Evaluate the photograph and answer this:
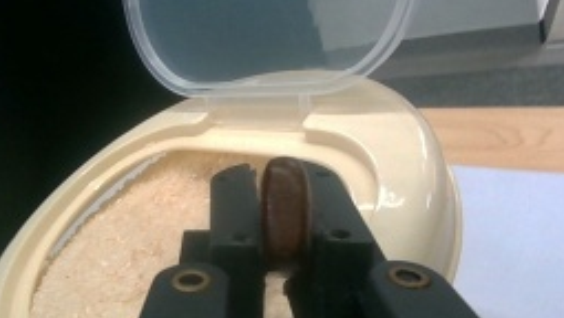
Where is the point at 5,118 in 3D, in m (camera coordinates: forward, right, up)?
(1.114, -0.679, 0.102)

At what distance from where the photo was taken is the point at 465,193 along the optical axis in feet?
1.15

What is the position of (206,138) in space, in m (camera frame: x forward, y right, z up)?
(0.239, -0.038, 0.010)

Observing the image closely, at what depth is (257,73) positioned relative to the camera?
0.23m

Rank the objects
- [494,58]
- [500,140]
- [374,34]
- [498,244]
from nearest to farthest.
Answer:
[374,34] → [498,244] → [500,140] → [494,58]

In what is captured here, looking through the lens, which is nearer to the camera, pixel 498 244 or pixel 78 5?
pixel 498 244

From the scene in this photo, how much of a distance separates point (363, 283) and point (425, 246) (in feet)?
0.23

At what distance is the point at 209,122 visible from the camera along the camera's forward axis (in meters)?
0.24

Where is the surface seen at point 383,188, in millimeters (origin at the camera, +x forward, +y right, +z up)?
(159, 32, -10)

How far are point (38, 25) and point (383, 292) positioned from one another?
1303 millimetres

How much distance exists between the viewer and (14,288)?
19.1 centimetres

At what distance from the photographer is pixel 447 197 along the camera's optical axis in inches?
6.26

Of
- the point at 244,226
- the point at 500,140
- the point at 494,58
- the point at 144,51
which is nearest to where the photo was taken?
the point at 244,226

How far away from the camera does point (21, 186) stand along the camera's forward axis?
1.16 m

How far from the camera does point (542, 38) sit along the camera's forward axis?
1.81 m

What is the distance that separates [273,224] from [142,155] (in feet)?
0.60

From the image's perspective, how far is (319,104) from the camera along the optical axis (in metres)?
0.21

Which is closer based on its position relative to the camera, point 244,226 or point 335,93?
point 244,226

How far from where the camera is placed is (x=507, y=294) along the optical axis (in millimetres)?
280

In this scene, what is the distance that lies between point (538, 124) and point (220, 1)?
30.8 cm

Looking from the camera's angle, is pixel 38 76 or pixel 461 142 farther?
pixel 38 76

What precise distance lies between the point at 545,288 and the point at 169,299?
10.58 inches

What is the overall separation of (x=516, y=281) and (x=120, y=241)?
220 mm
